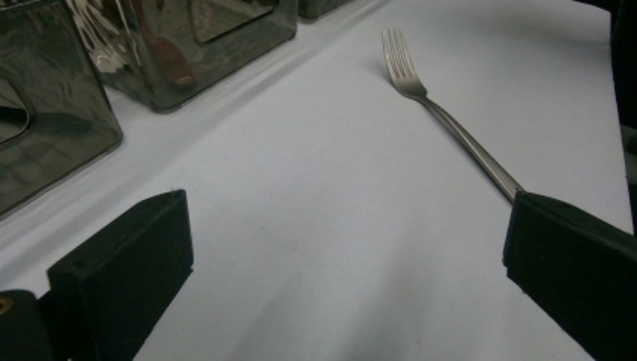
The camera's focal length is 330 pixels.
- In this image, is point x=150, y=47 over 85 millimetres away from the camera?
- Yes.
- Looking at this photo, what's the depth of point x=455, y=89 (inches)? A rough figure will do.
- 10 inches.
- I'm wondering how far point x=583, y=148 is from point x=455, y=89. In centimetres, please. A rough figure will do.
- They're about 9 centimetres apart.
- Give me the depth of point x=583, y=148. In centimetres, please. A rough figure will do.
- Point x=583, y=148 sits about 22 centimetres away.
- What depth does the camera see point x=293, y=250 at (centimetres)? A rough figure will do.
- 15 centimetres from the camera.
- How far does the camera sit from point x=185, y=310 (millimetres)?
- Roughly 126 millimetres from the viewpoint.
